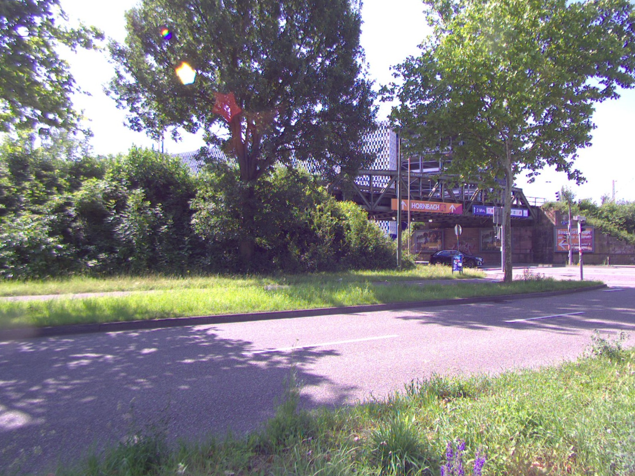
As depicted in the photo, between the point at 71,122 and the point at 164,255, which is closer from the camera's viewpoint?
the point at 71,122

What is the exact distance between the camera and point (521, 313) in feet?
29.8

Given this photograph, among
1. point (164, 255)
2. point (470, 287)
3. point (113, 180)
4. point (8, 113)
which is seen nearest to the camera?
point (8, 113)

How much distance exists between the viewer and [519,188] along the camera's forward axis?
147 feet

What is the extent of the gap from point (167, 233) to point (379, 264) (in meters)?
12.6

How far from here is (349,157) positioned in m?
20.8

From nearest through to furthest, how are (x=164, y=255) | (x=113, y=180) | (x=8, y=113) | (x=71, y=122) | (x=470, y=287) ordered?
(x=71, y=122), (x=8, y=113), (x=470, y=287), (x=164, y=255), (x=113, y=180)

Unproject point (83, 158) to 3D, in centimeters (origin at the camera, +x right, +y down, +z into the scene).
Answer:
(-1409, -459, 2459)

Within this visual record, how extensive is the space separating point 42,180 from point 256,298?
60.1 feet

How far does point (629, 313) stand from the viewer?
8.70 meters

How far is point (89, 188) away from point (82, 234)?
3278mm

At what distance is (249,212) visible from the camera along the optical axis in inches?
803

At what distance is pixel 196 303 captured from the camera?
938 cm

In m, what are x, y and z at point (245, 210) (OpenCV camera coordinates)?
(-3.69, -1.34, 20.47)

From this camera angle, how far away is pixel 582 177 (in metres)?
17.2

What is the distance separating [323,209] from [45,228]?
15.1m

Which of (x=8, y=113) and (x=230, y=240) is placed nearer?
(x=8, y=113)

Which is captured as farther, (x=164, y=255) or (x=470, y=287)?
(x=164, y=255)

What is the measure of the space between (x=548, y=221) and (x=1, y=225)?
4858 centimetres

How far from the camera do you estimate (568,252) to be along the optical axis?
4315 cm

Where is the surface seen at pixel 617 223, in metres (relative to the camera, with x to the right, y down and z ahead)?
(34.46, -1.63, 43.04)

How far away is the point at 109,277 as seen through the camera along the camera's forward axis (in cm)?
1748

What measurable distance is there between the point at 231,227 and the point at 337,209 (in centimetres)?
893
